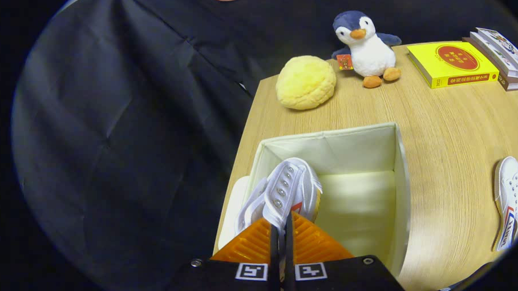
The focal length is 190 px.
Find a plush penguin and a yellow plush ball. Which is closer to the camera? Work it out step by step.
Plush penguin: pixel (369, 44), depth ≈ 34.4 cm
Yellow plush ball: pixel (306, 79), depth ≈ 40.2 cm
Compare the depths: 34.4 < 40.2
Closer to the camera: plush penguin
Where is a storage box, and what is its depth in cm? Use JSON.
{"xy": [355, 156], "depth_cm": 25.3}
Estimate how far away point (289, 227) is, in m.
0.112
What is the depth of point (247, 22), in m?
0.605
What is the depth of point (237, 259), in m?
0.076
